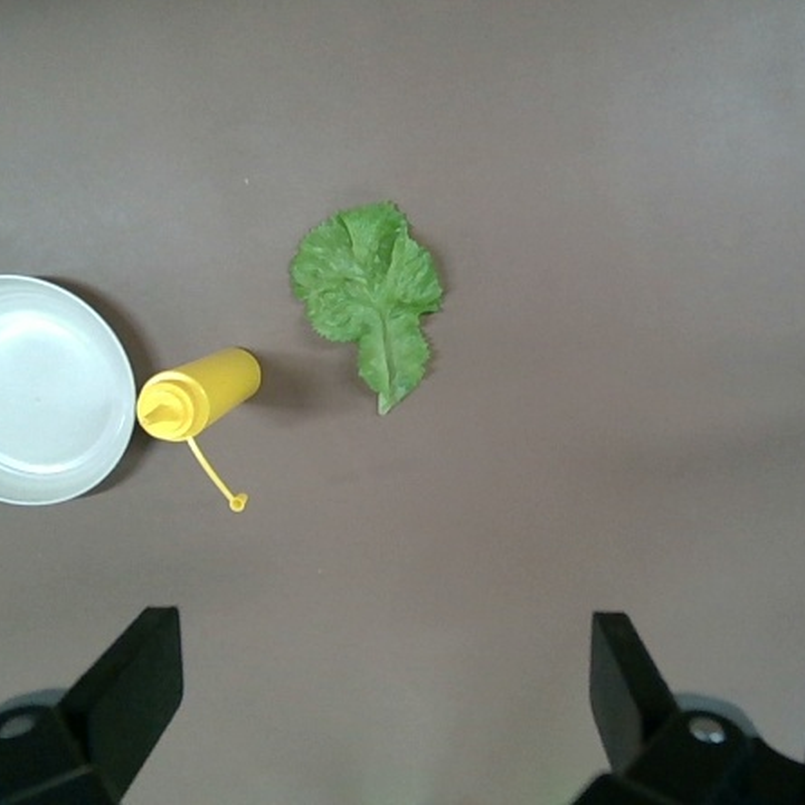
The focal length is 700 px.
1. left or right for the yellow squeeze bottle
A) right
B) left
B
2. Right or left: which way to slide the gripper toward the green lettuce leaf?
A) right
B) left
B
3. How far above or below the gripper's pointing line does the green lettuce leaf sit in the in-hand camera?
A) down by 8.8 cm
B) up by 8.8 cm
B
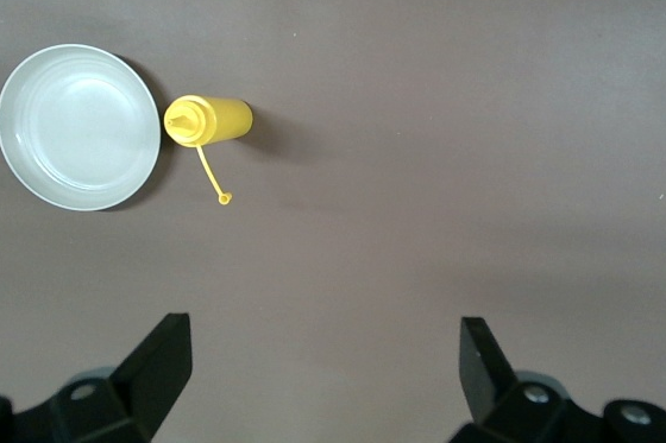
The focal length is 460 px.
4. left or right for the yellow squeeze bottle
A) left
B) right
A
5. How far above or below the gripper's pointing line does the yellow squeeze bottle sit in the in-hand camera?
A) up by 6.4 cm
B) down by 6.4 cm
A
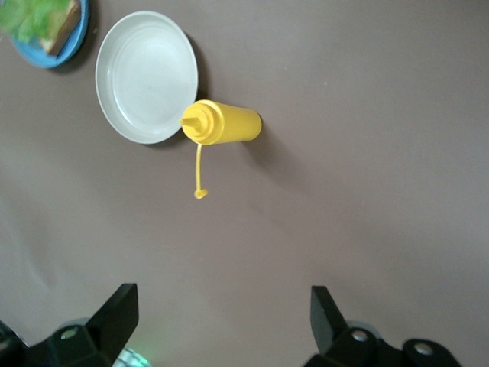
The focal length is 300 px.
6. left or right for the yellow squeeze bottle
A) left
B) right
A
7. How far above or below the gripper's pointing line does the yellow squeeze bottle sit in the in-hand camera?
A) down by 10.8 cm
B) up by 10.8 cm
B
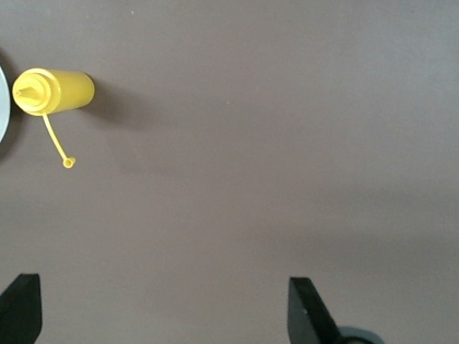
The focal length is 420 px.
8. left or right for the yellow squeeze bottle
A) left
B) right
A
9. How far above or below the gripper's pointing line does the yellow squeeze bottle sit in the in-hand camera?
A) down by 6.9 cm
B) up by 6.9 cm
B
